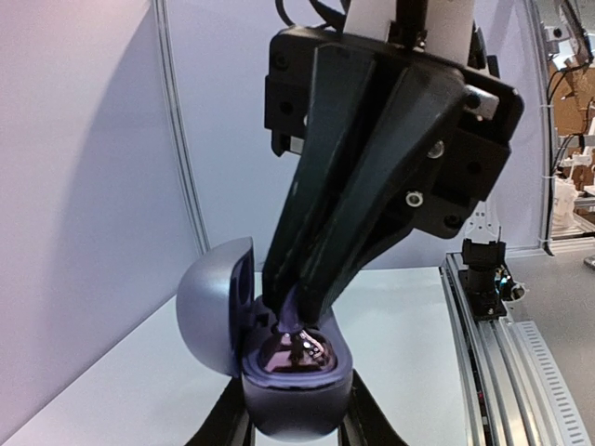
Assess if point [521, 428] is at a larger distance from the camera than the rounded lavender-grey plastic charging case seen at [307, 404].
yes

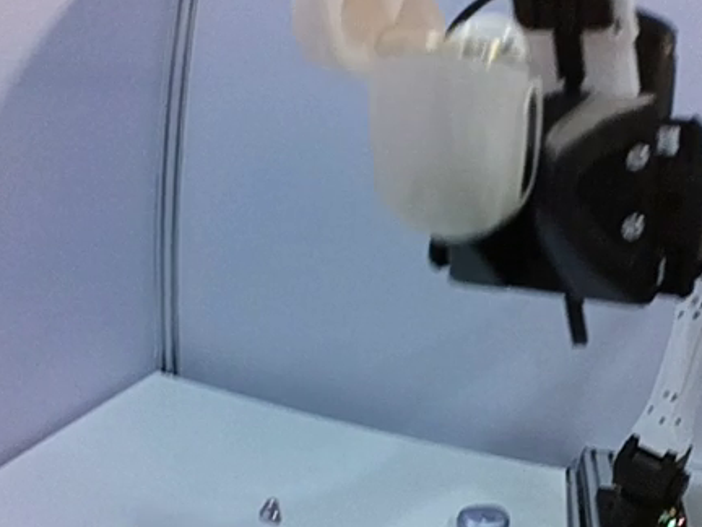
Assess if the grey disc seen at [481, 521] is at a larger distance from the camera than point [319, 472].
no

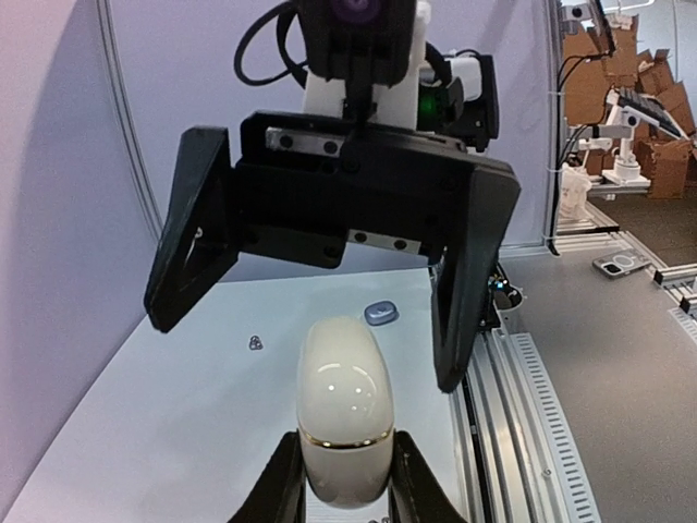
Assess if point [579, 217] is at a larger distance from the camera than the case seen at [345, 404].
yes

